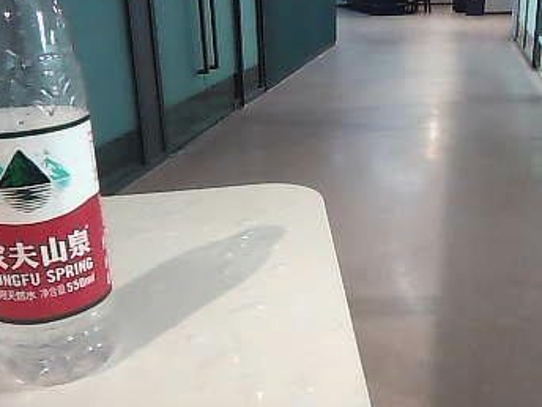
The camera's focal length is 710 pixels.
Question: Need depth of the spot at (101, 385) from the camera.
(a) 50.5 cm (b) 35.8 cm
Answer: b

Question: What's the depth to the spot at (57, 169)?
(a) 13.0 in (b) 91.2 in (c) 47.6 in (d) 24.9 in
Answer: a

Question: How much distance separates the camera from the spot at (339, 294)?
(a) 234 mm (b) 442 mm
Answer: b

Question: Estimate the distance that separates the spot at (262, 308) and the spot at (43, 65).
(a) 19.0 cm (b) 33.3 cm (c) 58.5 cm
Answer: a

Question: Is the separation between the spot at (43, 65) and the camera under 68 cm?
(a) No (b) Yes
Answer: b

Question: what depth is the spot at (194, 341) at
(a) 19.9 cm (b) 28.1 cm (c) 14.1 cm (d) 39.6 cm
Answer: d

